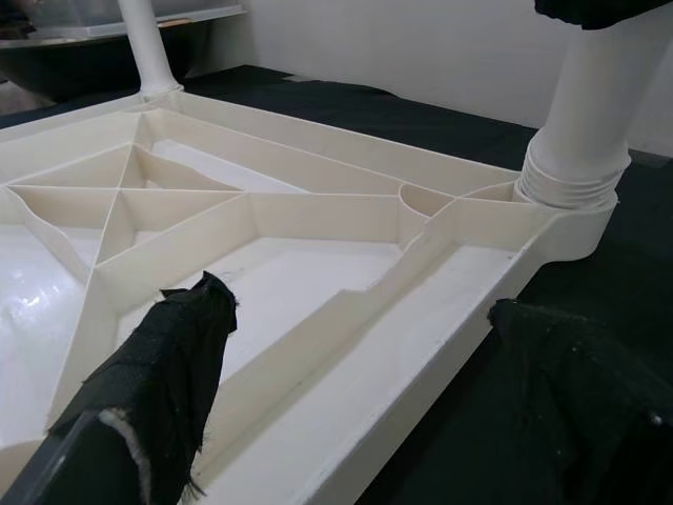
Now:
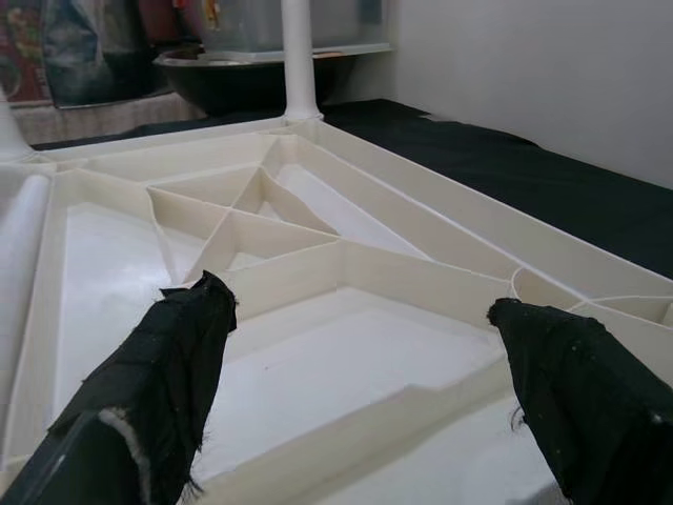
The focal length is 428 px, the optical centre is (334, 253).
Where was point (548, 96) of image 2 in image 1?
[396, 41]
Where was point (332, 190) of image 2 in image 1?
[216, 157]
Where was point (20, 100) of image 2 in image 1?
out of view
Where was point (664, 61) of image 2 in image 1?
[481, 0]
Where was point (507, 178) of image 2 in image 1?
[375, 120]
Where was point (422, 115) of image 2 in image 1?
[285, 77]
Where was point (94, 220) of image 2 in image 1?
out of view
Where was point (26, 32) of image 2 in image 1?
out of view
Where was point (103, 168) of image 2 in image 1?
out of view
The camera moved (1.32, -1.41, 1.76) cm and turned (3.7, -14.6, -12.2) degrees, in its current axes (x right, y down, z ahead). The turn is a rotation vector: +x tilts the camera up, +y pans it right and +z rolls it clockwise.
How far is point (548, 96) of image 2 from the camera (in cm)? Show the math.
In image 1: (396, 41)
Lens distortion: small
Without the rotation = (396, 41) rotated by (-3.7, 14.6, 12.2) degrees = (554, 88)
Parallax in y = 88 - 96 = -8 px, too small to triangulate
Depth ≈ 46.1 cm
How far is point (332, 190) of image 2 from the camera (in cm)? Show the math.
In image 1: (216, 157)
Lens distortion: small
Without the rotation = (216, 157) rotated by (-3.7, 14.6, 12.2) degrees = (347, 178)
Parallax in x = 347 - 332 = 15 px
Pixels from centre = 347 - 334 = 13 px
Depth = (focal length · move right - pixels from centre · move ahead) / parallax = (428 · 1.32 - 13 · 1.76) / 15 = (564.96 - 22.88) / 15 = 542.08 / 15 = 36.1 cm
